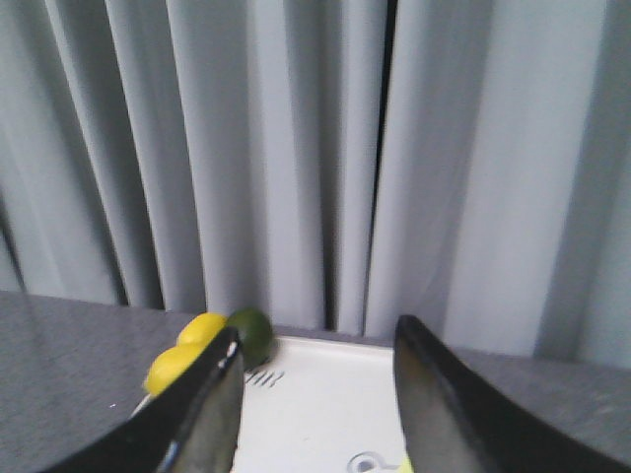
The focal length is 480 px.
Prompt: Report the point-to-point distance between the spot at pixel column 167, row 106 and the spot at pixel column 542, row 290. Measure in cm.
Response: 53.4 cm.

Prompt: the spot at pixel column 127, row 247 or the spot at pixel column 542, row 290 nearer to camera
Response: The spot at pixel column 542, row 290.

Prompt: Along the viewing direction, how far away is the spot at pixel column 412, row 313 (cm)?
Response: 69.2 cm.

Prompt: Checking: how far is the spot at pixel column 237, row 20 from my camera right now (cm)?
Response: 57.2 cm.

Prompt: What's the 3D distance the spot at pixel column 329, row 344 to the spot at pixel column 127, row 247 (cm)?
Response: 35.0 cm.

